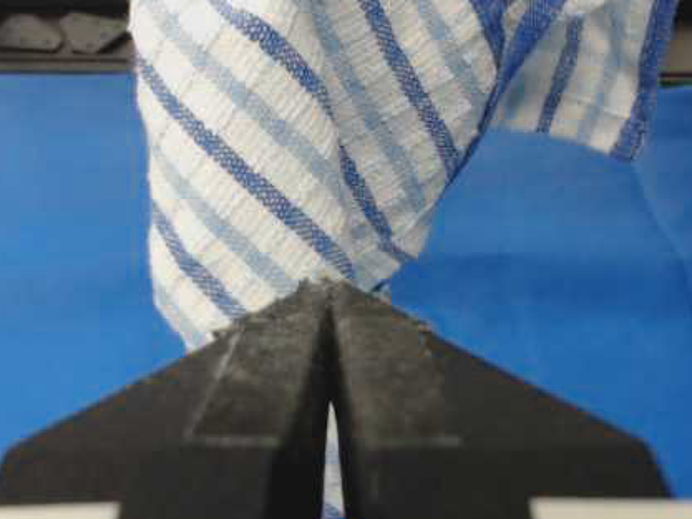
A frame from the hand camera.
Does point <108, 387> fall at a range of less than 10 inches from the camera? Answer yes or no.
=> No
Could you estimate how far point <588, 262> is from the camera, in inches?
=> About 24.6 inches
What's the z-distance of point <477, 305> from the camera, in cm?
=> About 59.0 centimeters
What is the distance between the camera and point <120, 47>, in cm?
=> About 91.9 centimeters
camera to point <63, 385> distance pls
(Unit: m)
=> About 0.540 meters
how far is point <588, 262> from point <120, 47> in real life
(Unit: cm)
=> About 48.1 centimeters
